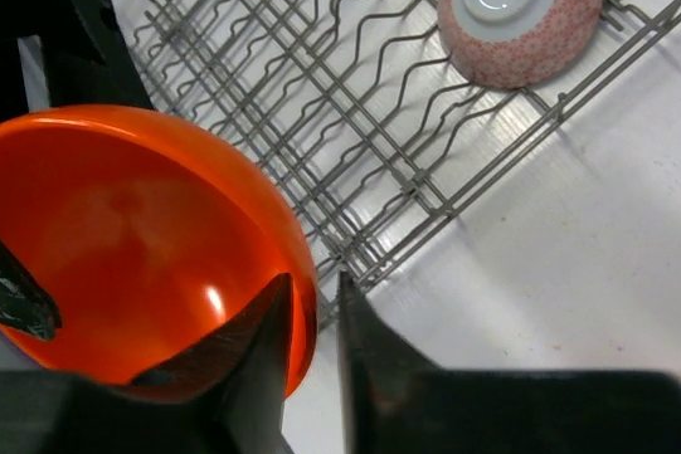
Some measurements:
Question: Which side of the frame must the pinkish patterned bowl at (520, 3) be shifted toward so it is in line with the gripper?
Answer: left

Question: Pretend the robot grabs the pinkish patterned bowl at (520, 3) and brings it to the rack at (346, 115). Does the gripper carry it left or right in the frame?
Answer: left

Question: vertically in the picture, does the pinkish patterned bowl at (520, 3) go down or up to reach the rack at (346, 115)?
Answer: down

